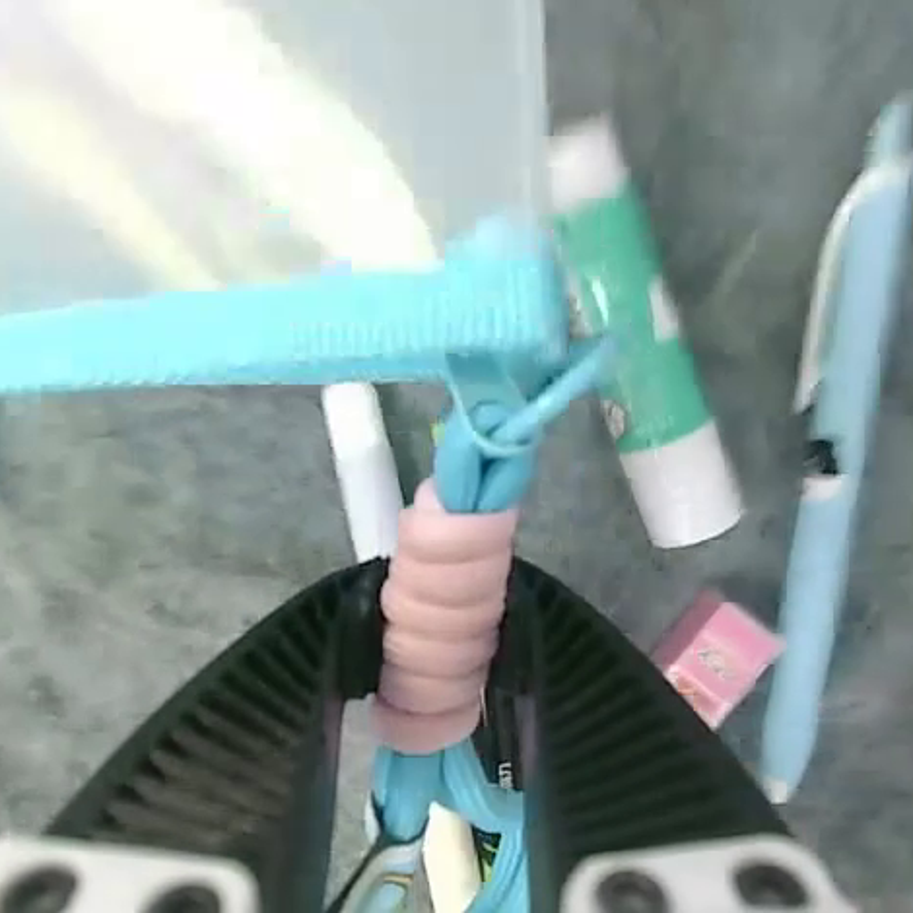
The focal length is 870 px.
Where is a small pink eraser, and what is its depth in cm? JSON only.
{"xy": [717, 657], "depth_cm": 18.4}
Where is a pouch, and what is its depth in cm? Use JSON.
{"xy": [202, 158], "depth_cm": 17.4}
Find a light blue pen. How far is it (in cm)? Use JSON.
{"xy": [834, 447], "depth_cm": 18.3}
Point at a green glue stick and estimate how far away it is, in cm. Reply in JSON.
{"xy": [632, 348], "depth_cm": 16.9}
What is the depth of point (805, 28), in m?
0.175
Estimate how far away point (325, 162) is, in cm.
17.2
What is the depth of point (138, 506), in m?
0.191
